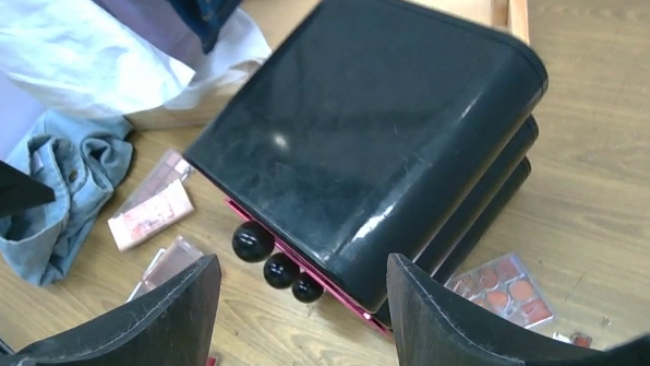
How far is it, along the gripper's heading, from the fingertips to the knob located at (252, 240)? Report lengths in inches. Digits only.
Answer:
3.6
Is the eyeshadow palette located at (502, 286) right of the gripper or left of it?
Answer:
right
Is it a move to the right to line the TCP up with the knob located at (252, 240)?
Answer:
no
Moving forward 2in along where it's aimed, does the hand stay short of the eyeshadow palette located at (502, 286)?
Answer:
yes
